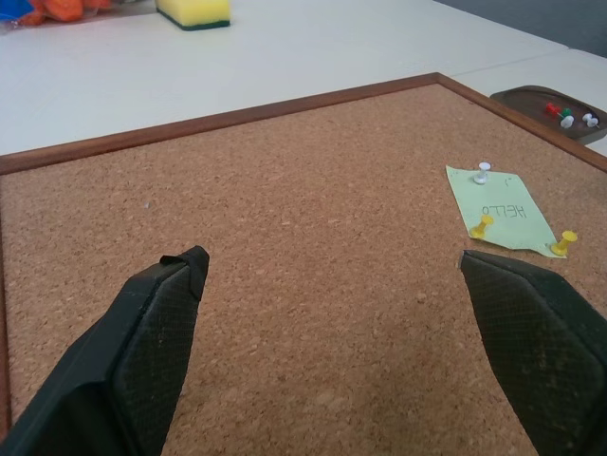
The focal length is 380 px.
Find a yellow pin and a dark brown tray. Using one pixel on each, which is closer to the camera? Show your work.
Yellow pin: pixel (560, 249), depth ≈ 20.2 cm
Dark brown tray: pixel (529, 100), depth ≈ 35.4 cm
Depths: 20.2 < 35.4
Closer: yellow pin
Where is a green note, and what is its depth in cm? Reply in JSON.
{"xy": [519, 227], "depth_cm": 21.5}
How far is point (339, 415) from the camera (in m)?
0.13
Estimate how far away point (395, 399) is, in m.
0.14
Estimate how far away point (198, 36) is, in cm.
44.9
